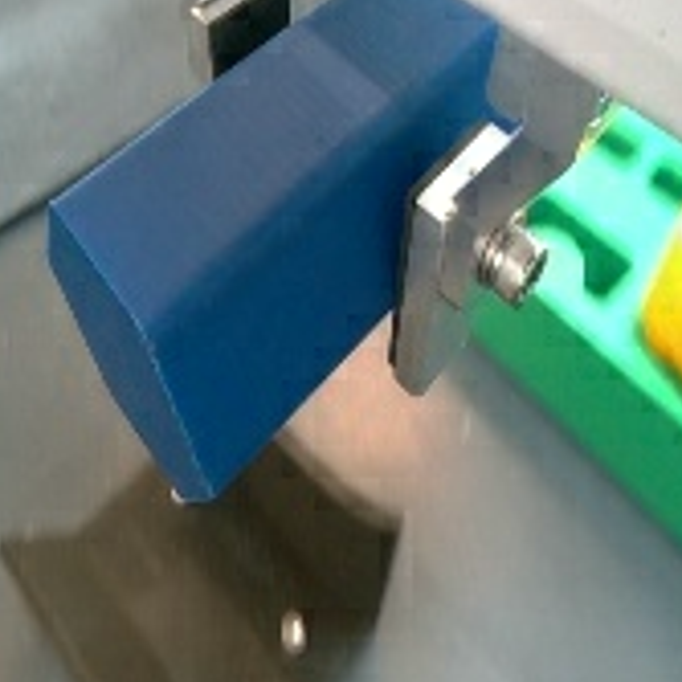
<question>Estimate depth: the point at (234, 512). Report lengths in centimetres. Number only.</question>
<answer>29.6</answer>
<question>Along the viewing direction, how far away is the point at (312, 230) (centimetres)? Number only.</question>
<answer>12.3</answer>
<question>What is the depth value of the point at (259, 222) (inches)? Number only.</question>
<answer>4.6</answer>
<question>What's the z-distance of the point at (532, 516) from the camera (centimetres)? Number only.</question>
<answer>32.0</answer>
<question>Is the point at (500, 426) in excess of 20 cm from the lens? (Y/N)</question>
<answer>Y</answer>
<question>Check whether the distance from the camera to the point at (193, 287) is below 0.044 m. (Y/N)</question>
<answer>N</answer>
